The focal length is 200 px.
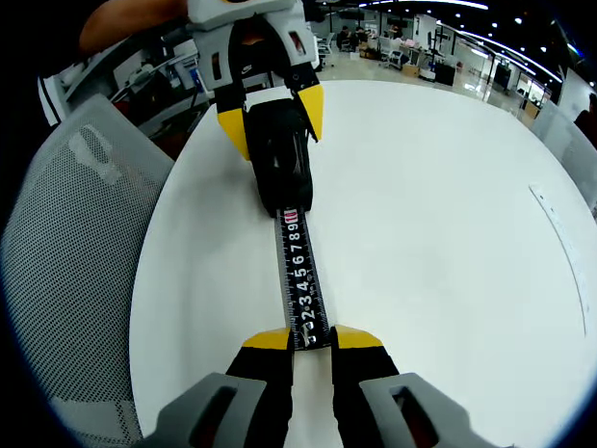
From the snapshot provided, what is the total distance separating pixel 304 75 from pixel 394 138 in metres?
0.17

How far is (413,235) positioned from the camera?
0.514ft

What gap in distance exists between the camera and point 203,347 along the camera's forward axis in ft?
0.40

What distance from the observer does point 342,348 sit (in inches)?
3.07

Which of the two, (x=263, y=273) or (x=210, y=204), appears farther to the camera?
(x=210, y=204)

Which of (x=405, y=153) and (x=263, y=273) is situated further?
(x=405, y=153)

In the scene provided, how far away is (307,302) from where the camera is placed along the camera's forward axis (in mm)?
125

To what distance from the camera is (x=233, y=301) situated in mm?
142

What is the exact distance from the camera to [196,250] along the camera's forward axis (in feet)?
0.57

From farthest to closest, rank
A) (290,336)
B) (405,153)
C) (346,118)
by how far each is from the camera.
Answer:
1. (346,118)
2. (405,153)
3. (290,336)

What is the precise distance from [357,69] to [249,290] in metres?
4.17

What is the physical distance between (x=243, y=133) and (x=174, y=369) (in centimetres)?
19.8

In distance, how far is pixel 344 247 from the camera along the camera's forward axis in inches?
6.25

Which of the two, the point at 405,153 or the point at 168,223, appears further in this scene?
the point at 405,153

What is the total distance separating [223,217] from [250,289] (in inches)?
3.21

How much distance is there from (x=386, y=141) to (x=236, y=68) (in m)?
0.21

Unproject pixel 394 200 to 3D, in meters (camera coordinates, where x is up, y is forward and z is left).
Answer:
(0.023, 0.181, -0.092)

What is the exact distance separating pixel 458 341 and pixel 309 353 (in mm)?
114

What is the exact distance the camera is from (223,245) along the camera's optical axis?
0.17 m

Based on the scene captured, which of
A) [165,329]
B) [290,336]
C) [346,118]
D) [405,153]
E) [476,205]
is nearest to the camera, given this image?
[290,336]

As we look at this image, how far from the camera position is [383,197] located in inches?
7.27

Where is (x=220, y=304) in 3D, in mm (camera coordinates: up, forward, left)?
(-62, 141, 60)

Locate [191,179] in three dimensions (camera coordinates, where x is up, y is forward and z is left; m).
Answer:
(0.060, 0.240, 0.142)
